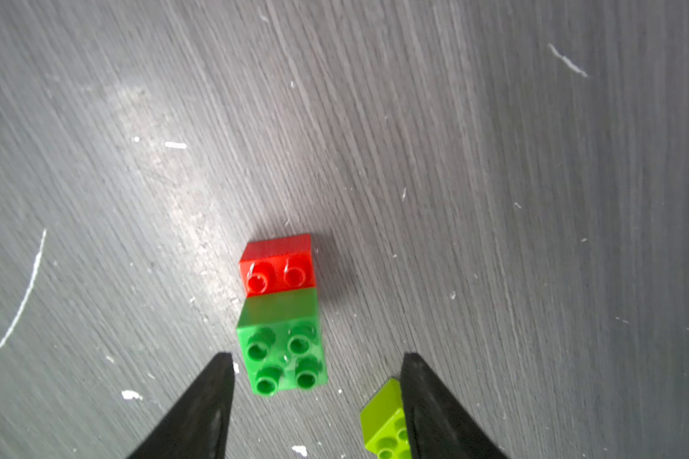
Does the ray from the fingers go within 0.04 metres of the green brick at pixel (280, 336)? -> Yes
